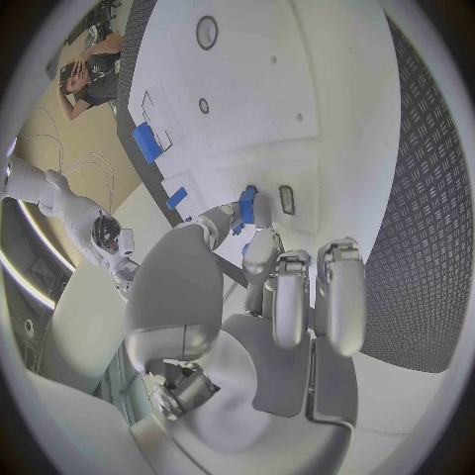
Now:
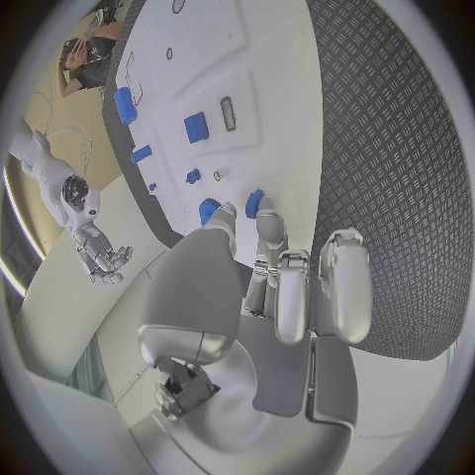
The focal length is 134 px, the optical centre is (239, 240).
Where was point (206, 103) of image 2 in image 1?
[260, 180]
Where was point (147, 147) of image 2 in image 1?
[182, 190]
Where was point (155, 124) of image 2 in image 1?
[190, 170]
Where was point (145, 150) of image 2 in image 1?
[180, 193]
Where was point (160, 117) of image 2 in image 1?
[196, 166]
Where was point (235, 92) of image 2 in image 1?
[297, 183]
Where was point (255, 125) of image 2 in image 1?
[316, 218]
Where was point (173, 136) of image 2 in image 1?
[214, 189]
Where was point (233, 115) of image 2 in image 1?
[292, 202]
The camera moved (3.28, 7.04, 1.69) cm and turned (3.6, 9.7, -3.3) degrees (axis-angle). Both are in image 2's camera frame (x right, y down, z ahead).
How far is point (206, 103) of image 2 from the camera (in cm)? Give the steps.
Same point in image 1: (260, 180)
Lens distortion: too large to triangulate
Depth by eye ≈ 10.2 cm
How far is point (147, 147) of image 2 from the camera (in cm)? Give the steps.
Same point in image 1: (182, 190)
Lens distortion: too large to triangulate
Depth by eye ≈ 18.1 cm
